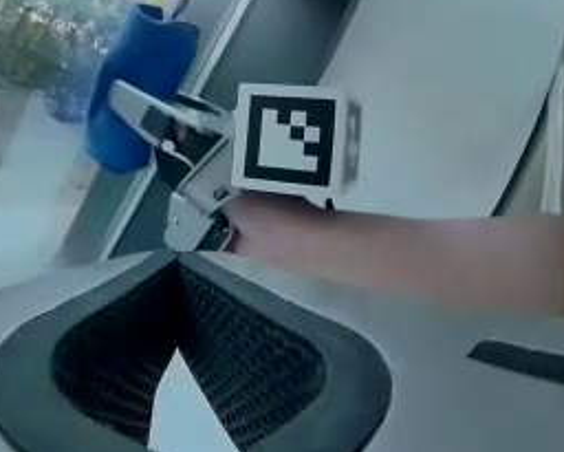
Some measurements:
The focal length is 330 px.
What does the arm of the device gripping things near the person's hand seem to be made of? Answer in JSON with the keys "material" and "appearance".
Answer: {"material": "metal or hard plastic", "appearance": "pale grey and rigid"}
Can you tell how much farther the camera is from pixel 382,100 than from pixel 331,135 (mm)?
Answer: 218mm
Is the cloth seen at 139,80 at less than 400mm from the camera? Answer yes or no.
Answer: yes
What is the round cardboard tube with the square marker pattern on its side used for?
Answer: The thing with the square marker pattern is a cube-shaped block, not a round tube, and its use isn't certain from the photo, though such patterns are often used for tracking.
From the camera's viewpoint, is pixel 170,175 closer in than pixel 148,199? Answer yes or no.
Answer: yes
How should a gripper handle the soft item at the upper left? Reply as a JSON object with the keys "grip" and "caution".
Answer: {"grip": "pinch a fold of it gently between the fingers", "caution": "keep loose parts from snagging on the other gripper"}
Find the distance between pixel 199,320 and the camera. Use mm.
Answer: 106mm
